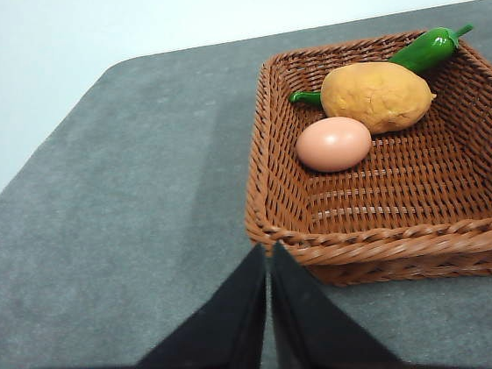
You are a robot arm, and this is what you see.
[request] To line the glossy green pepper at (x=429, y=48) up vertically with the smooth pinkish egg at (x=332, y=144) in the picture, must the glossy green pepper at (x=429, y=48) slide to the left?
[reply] Yes.
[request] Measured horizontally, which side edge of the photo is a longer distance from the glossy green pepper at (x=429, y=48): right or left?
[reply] Left.
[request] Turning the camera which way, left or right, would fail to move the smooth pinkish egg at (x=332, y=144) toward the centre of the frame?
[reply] Left.
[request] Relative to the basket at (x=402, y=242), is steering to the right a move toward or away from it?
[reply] Toward.
